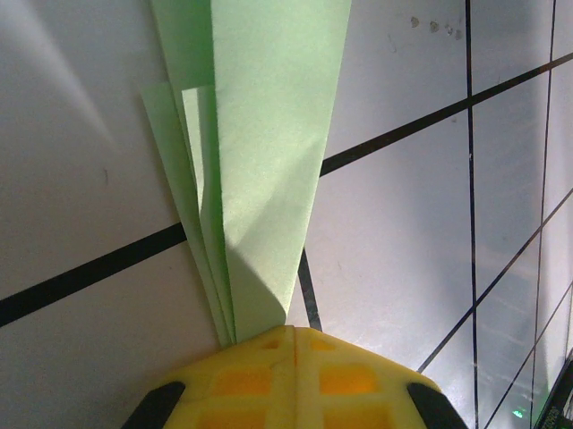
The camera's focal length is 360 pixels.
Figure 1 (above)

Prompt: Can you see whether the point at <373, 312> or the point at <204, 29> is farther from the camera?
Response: the point at <373, 312>

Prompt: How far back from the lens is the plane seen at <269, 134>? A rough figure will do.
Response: ~3 inches

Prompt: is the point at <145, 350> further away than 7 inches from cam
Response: no

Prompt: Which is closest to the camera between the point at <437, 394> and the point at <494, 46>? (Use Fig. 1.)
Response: the point at <437, 394>

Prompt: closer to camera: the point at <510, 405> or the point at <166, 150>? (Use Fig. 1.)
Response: the point at <166, 150>

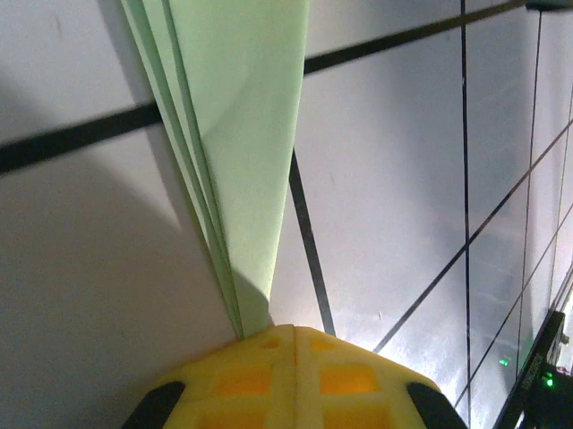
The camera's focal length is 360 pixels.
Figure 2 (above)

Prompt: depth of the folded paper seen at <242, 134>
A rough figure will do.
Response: ~3 inches

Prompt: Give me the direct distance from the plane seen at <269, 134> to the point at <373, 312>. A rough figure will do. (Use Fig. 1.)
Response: ~3 inches

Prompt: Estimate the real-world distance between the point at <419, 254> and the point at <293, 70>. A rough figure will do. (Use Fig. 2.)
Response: ~4 inches

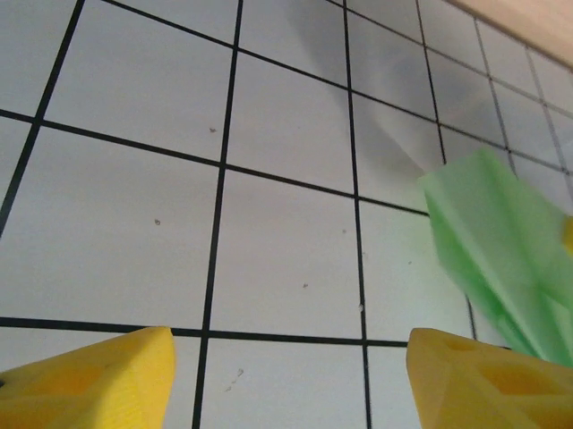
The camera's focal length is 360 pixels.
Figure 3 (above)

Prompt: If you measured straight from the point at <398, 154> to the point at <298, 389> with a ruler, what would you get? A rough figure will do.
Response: ~8 inches

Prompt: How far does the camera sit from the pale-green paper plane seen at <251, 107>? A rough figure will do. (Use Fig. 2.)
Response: ~3 inches

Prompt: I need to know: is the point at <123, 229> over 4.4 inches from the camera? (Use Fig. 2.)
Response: no

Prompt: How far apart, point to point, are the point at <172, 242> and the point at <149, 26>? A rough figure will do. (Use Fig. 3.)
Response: ~6 inches

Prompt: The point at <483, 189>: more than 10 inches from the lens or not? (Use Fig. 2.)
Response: no

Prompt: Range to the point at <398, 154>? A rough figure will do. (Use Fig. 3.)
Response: ~12 inches

